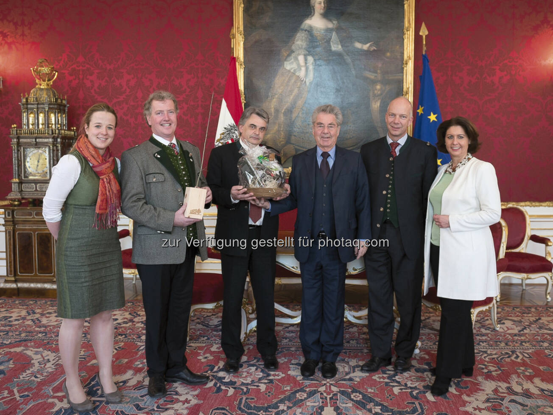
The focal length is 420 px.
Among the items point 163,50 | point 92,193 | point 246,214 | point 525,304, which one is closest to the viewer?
point 92,193

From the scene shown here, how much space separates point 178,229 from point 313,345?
132cm

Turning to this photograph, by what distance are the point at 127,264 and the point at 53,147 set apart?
6.18 ft

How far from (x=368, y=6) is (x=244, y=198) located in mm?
3902

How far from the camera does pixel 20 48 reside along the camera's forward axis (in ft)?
19.3

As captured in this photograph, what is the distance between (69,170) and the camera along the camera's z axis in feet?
7.69

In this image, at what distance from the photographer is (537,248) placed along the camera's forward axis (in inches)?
228

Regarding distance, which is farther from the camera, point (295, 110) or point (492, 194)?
point (295, 110)

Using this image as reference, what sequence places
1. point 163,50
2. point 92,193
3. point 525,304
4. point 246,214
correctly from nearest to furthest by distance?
point 92,193, point 246,214, point 525,304, point 163,50

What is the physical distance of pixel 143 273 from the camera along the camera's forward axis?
2.63 metres

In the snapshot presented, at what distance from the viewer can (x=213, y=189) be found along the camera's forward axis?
2.99 metres

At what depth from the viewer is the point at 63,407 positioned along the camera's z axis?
2.60 m

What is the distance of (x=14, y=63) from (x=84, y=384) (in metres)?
5.02

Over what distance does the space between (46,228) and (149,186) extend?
3133mm

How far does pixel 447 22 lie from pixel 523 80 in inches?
50.5

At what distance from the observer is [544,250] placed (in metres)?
5.83

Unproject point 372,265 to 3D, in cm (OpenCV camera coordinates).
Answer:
(71, 43, 309)

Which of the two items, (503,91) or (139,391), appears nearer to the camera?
(139,391)

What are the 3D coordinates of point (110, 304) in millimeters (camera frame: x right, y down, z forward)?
(-1024, 597, 2588)

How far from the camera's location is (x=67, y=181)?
2.35 metres

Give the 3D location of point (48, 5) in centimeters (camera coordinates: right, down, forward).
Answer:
(-315, -280, 582)

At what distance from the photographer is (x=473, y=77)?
555 centimetres

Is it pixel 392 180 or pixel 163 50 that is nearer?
pixel 392 180
